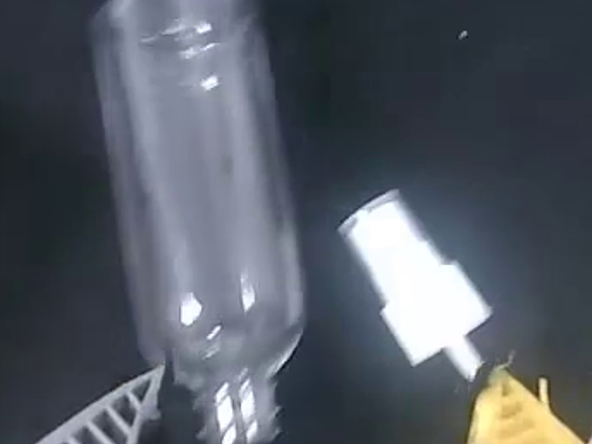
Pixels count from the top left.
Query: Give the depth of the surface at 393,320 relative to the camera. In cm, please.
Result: 22.6
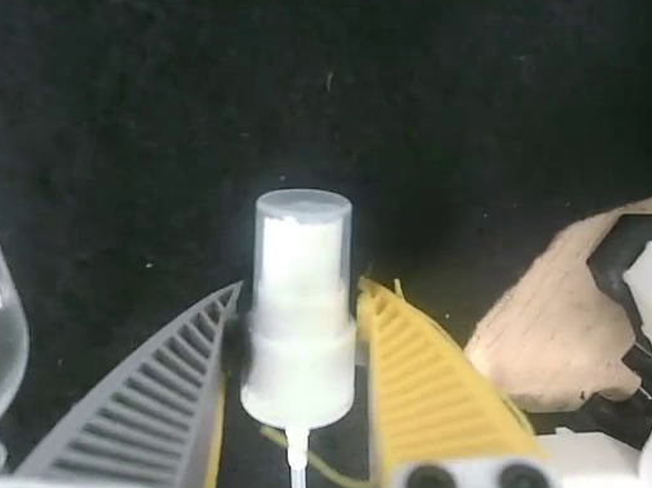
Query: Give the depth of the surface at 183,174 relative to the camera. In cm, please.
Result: 12.3
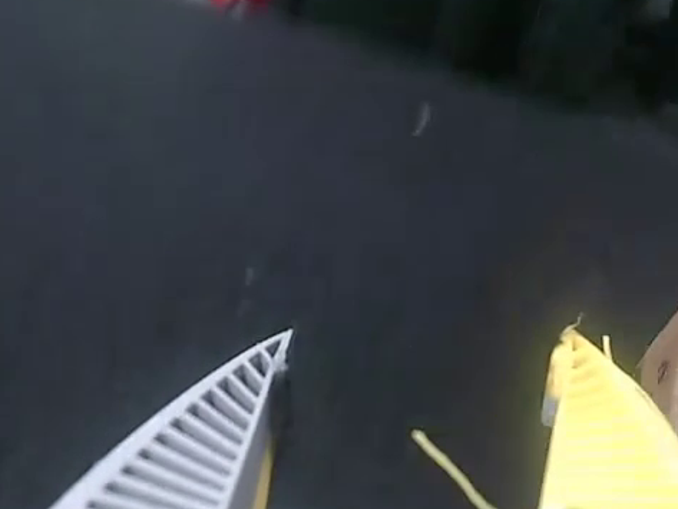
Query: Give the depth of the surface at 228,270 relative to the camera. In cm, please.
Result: 33.3
